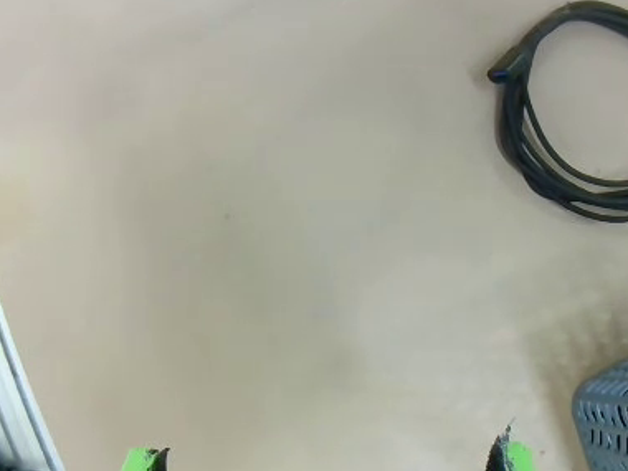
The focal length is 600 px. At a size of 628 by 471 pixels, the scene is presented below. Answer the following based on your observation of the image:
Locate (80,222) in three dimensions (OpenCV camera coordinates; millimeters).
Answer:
(-146, -10, 356)

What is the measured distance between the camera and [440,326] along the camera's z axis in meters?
0.350

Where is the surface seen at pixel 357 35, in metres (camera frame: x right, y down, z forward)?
(0.028, -0.133, 0.382)

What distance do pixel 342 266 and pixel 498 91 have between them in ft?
0.517

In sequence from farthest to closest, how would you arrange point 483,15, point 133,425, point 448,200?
point 483,15 > point 448,200 > point 133,425

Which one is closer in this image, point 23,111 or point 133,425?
point 133,425

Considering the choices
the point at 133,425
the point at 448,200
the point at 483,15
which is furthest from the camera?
the point at 483,15

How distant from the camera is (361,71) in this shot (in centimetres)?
37.7

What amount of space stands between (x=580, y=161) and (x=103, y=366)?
334mm

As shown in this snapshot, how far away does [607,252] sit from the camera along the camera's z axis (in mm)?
361

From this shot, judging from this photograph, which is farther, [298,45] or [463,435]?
[298,45]

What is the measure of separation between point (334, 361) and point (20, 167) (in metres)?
0.239

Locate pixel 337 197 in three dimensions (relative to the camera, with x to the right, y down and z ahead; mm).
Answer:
(14, -23, 362)

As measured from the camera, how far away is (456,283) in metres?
0.355

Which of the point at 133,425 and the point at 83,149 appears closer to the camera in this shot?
the point at 133,425

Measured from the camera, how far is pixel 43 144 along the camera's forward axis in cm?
36.4

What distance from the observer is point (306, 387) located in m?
0.342

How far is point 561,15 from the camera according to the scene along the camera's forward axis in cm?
37.6

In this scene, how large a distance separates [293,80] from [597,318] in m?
0.248

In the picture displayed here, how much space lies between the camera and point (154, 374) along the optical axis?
0.341 metres

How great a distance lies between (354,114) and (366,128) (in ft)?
0.037

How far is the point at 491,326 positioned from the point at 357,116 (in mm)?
155

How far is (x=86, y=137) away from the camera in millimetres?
366
